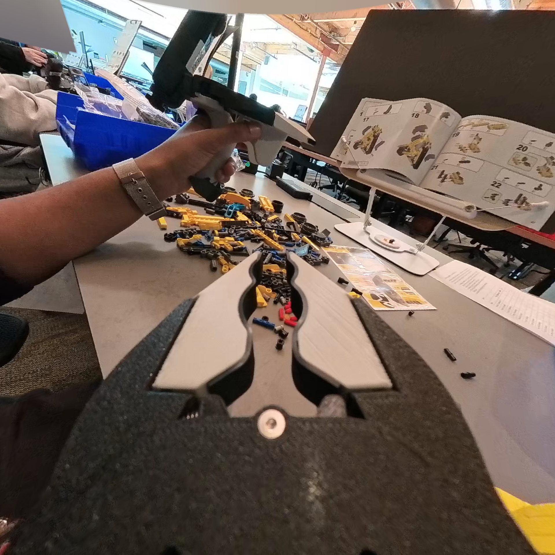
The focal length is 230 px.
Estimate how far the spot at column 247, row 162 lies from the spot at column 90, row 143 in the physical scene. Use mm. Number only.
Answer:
465
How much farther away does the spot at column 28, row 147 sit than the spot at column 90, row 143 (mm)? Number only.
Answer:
334
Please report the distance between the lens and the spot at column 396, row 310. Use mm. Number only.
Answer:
335
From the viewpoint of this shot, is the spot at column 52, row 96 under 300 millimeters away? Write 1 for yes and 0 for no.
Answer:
0
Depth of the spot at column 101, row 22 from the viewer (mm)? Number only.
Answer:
4157
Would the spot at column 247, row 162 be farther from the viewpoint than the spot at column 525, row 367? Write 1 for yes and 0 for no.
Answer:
1
